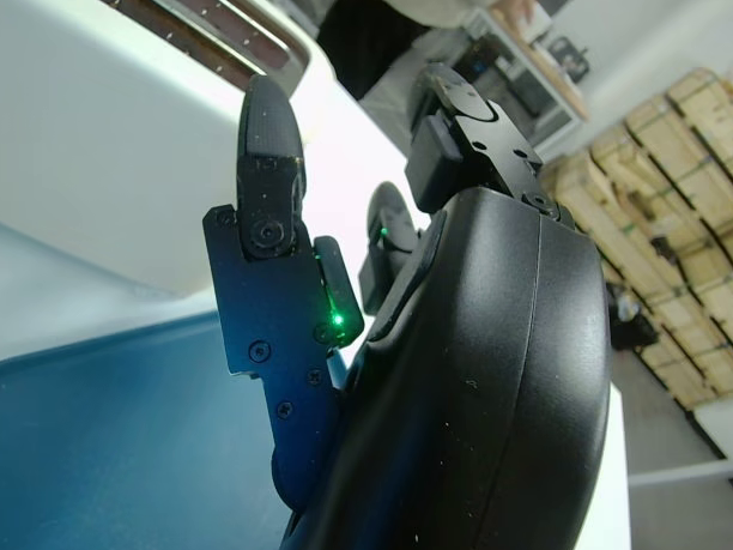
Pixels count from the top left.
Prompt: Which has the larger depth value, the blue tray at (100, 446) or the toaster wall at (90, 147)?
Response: the blue tray

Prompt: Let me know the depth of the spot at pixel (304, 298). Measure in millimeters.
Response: around 77 millimeters

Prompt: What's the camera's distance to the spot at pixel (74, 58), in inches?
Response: around 5.0 inches

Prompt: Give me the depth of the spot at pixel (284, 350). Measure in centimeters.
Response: around 7.4 centimeters

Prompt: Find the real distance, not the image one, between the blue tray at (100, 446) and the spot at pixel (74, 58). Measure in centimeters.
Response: around 18.0 centimeters

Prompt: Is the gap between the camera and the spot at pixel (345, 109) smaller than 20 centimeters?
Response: no

